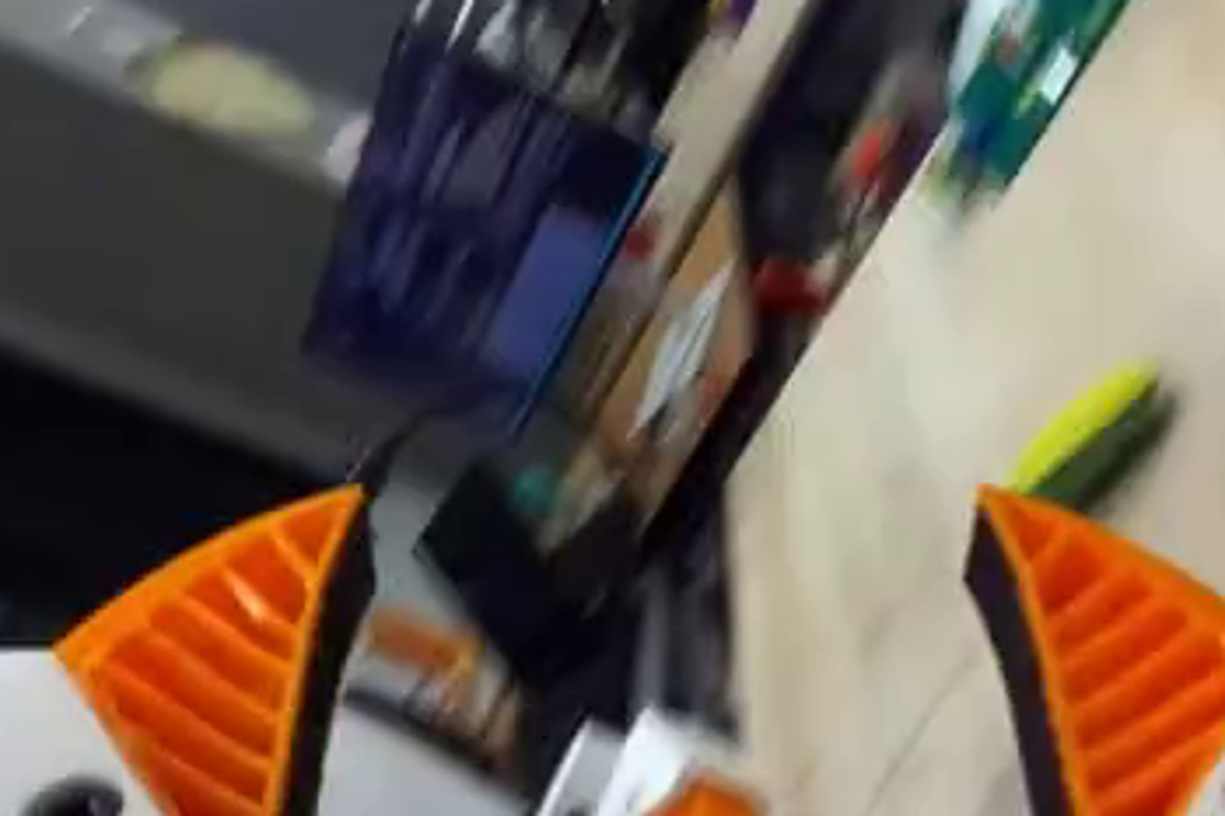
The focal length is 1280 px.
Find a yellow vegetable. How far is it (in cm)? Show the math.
Position in the image: (1086, 425)
Endpoints: (1064, 411), (1131, 472)
Size in the image = sqrt((1131 - 1064)**2 + (472 - 411)**2) = 91 px
Physical size ~ 3.8 cm
Depth = focal length * physical size / size in the image = 1280 * 3.8 / 91 = 53.5 cm
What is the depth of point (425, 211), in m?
1.61
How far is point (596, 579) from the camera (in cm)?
157.9
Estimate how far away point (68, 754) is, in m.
0.12
